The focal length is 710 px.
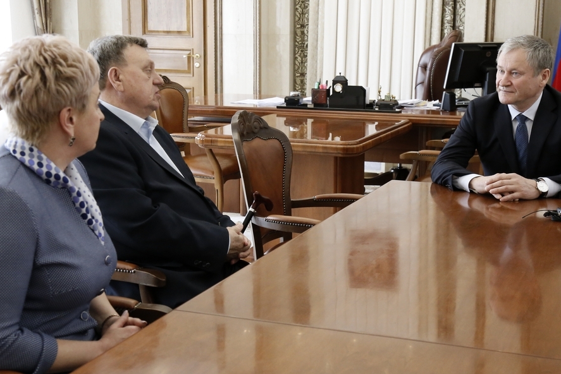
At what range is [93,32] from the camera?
8014 mm

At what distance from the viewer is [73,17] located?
7.84 metres

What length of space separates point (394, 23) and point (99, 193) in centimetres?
536

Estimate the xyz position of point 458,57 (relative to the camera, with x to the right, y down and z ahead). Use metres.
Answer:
(1.27, -0.92, 5.01)

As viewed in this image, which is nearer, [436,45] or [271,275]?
[271,275]

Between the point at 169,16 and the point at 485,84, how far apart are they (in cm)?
394

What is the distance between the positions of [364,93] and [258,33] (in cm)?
266

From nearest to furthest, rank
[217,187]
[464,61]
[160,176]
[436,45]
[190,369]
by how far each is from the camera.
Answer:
[190,369] < [160,176] < [217,187] < [464,61] < [436,45]

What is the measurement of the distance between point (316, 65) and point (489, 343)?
20.7ft

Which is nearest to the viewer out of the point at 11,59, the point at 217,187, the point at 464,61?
the point at 11,59

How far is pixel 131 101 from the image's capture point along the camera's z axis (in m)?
2.32

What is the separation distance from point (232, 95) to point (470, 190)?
144 inches

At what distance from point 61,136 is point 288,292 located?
0.60 meters

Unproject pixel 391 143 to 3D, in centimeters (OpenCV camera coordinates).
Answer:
(77, -30, 491)

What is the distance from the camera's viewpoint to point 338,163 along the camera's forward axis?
384cm

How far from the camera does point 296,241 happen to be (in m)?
1.97

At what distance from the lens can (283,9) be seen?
7316 millimetres

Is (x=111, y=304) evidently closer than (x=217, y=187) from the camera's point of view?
Yes

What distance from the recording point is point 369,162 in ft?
24.7

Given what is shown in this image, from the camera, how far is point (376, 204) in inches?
96.2

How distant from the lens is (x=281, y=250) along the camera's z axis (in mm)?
1881

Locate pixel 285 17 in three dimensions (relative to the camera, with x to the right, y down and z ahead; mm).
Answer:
(52, -1757, 7322)
